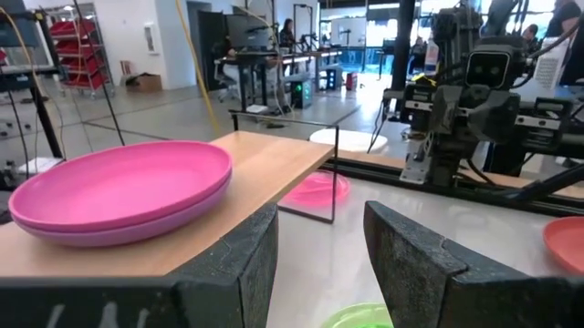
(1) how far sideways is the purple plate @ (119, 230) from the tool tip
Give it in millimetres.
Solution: About 141 millimetres to the left, I think.
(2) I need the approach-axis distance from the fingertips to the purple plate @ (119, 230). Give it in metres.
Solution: Approximately 0.093 metres.
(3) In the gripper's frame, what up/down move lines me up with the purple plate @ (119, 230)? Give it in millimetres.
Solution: Move 65 millimetres down.
